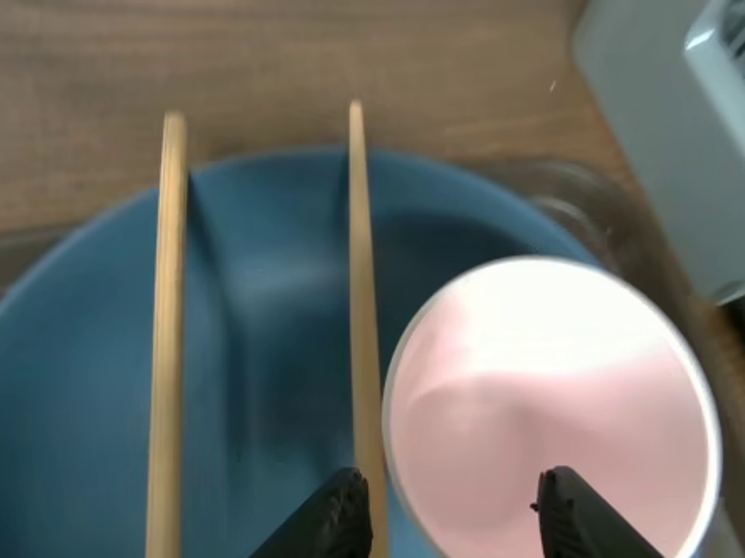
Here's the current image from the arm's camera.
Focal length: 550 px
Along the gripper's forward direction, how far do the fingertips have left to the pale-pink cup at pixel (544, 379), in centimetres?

Approx. 4.6 centimetres.

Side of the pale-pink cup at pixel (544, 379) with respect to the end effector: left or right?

Right for the pale-pink cup at pixel (544, 379).

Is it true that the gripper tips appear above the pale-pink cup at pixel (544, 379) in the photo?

No.

